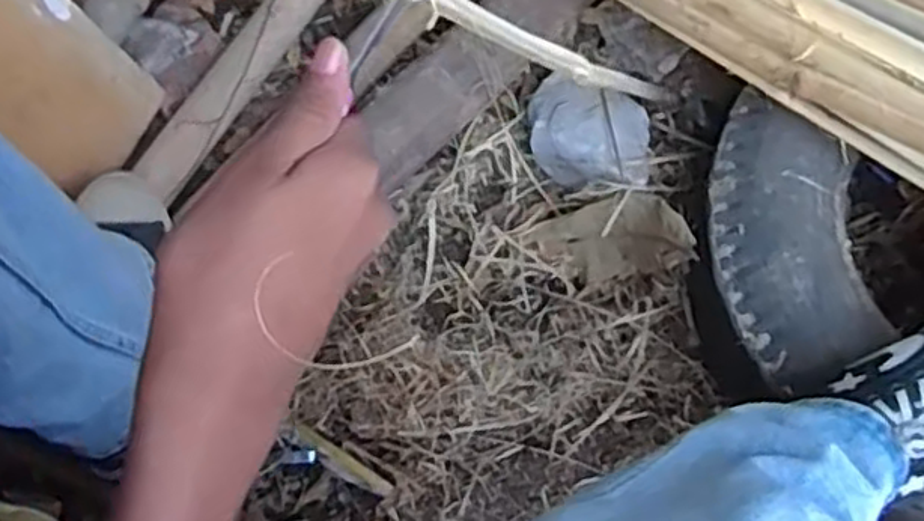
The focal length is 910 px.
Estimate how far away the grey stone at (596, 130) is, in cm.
91.2
